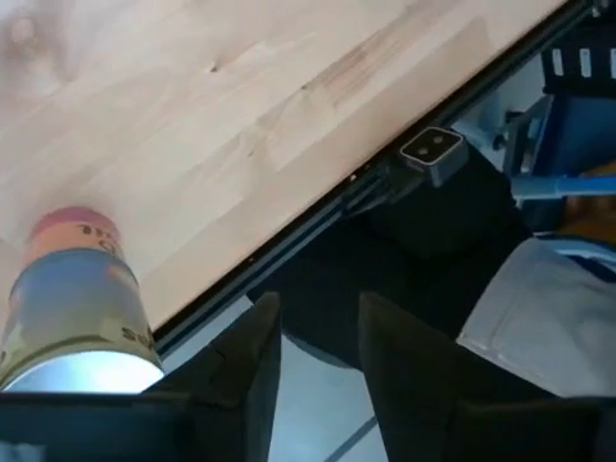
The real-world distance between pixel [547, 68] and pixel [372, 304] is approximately 809 millimetres.
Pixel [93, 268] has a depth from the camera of 210 millimetres.
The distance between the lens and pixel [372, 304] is 97 millimetres.
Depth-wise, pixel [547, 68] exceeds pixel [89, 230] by 481 millimetres.
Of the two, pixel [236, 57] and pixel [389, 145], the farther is pixel [389, 145].
